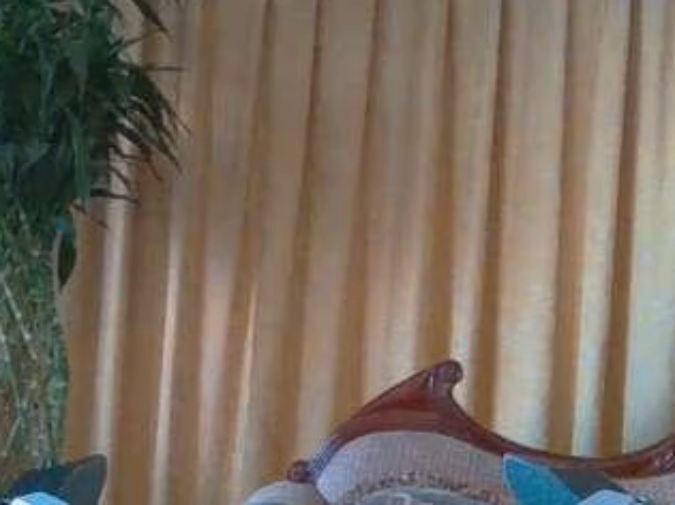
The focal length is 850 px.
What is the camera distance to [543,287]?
239.6 cm

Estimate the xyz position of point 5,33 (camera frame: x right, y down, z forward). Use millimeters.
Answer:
(-739, -489, 1829)

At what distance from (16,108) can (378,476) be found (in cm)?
113.4

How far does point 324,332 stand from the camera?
98.06 inches

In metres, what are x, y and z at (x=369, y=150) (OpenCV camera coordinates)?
(0.090, -0.297, 2.503)

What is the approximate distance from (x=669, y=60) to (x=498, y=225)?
0.637m

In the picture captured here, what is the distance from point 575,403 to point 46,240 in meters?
1.473

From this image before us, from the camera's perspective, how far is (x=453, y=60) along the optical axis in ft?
8.153

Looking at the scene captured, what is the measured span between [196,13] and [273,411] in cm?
124.8

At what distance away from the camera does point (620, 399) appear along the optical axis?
2.362 meters

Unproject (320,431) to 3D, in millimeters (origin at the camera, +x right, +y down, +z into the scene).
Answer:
(-53, 527, 2475)

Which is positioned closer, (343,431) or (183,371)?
(343,431)

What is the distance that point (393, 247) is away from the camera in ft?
8.109

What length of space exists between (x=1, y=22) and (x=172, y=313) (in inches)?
40.60

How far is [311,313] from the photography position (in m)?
2.500

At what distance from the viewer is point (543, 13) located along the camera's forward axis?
245.3cm

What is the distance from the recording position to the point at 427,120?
8.143 ft

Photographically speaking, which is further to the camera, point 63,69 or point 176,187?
point 176,187

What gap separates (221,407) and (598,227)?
1203 millimetres

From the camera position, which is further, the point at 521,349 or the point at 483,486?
the point at 521,349

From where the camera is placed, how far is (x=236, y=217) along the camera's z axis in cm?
255.1
